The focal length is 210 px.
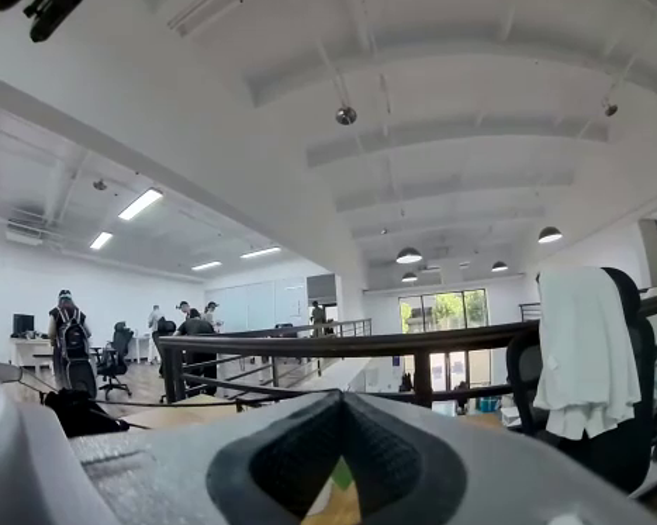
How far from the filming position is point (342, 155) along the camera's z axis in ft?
10.700

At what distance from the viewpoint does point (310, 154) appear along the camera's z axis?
334.9 centimetres

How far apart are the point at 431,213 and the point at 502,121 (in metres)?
2.386

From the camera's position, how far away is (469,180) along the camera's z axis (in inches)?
143.40

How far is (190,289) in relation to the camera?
17.367ft

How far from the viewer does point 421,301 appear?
18.674ft

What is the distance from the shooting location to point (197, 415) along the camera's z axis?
589 mm

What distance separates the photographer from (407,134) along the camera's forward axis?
2951 millimetres

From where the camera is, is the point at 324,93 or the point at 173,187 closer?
the point at 173,187

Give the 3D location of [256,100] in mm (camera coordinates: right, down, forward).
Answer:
(-849, -1920, 2190)

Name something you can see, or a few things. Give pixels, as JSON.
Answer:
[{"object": "bag", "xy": [78, 414]}]

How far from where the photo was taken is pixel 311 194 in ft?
11.705

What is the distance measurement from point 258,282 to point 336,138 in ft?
12.845

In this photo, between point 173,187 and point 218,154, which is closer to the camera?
point 173,187

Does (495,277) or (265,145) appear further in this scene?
(495,277)

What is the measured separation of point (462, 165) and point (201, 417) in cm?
455.5

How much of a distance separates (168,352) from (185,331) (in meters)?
1.306

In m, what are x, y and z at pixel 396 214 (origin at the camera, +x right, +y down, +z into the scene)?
(1.497, -1.092, 4.630)
